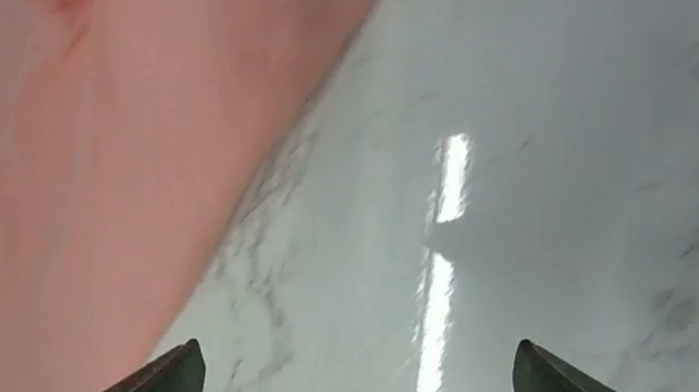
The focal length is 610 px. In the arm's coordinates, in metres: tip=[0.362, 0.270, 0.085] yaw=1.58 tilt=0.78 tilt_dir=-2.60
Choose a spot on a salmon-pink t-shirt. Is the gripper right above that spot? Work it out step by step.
Salmon-pink t-shirt: at (101, 65)
Going straight down, the gripper lands at: (449, 297)
Offset right in the image ≈ -0.156 m
Offset up in the image ≈ 0.087 m
Image right, in the arm's axes = (cos(yaw), sin(yaw)) = (cos(1.58), sin(1.58)) = (-0.009, 1.000)
Image up, in the arm's axes = (-sin(yaw), cos(yaw)) = (-1.000, -0.009)
Move = offset right × image right + offset up × image up = -0.156 × (-0.009, 1.000) + 0.087 × (-1.000, -0.009) = (-0.086, -0.157) m
Target = tip + move = (0.362, 0.270) + (-0.086, -0.157) = (0.276, 0.113) m
Length of the move = √((-0.086)² + (-0.157)²) = 0.179 m
Lined up (within 0.02 m)? 0.179 ≥ 0.02, so no
